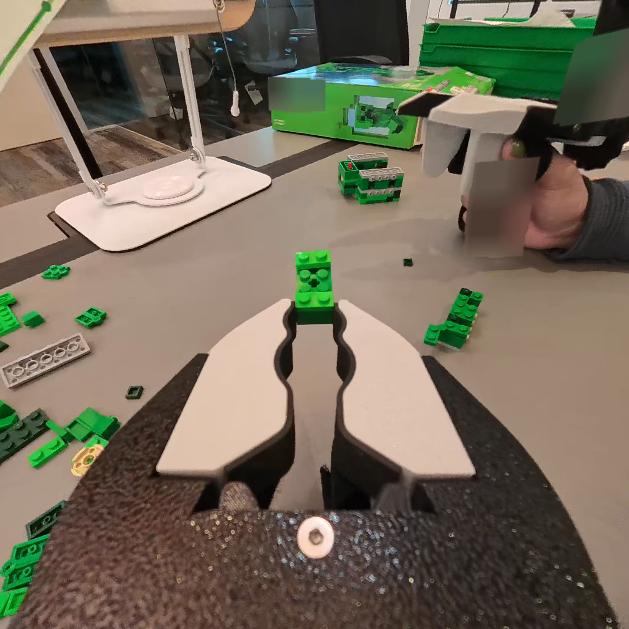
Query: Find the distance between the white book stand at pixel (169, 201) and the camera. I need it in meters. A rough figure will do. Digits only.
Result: 0.36
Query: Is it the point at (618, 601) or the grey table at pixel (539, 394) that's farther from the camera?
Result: grey table at pixel (539, 394)
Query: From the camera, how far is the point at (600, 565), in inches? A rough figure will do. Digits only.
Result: 5
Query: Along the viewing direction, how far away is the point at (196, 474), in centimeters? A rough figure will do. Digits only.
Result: 6
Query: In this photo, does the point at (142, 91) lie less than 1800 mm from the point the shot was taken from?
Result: No
